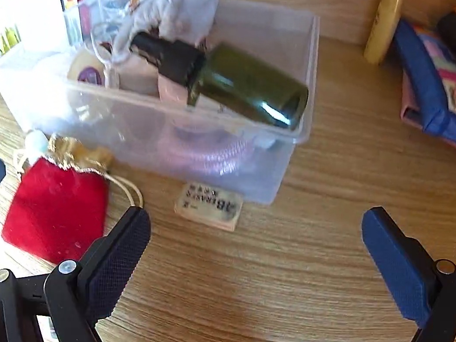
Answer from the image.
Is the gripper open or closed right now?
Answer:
It's open
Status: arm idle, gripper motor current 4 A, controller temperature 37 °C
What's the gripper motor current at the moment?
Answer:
4 A
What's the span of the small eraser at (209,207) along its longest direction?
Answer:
roughly 4.1cm
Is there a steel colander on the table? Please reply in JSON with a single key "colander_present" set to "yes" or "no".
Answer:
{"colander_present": "no"}
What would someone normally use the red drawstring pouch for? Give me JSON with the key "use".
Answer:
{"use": "holding small items such as jewellery or gifts"}
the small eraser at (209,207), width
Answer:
roughly 2.4cm
